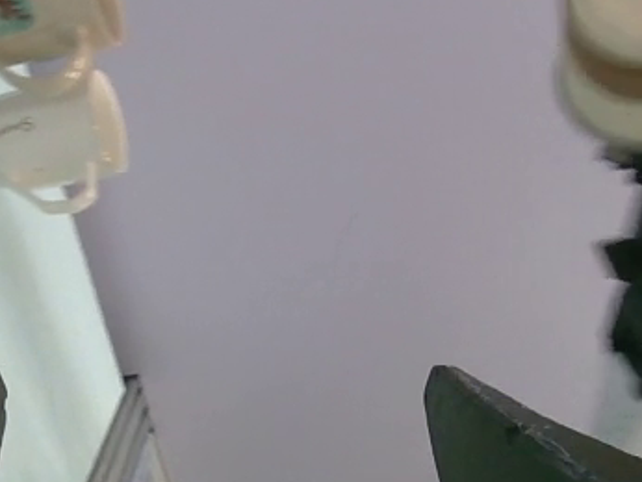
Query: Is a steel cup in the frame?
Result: no
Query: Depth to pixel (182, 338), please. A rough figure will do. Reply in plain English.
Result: Around 87 centimeters.
